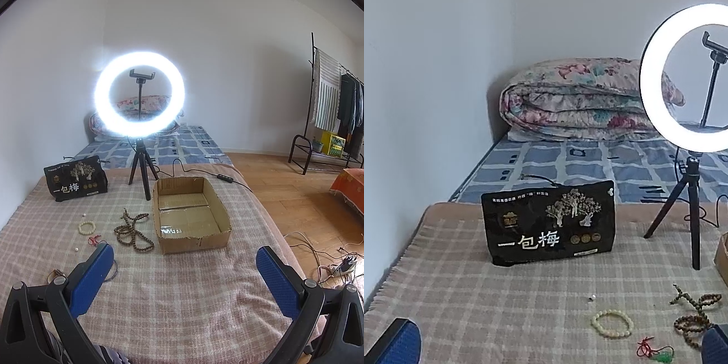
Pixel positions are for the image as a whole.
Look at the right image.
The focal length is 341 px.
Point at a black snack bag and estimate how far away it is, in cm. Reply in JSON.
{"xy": [549, 222], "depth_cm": 60.7}
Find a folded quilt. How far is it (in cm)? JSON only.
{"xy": [573, 100], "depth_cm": 128.7}
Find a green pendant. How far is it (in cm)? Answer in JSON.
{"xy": [664, 356], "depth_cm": 42.7}
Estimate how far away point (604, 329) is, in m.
0.480
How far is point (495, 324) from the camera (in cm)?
49.6
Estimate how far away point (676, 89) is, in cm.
125.0
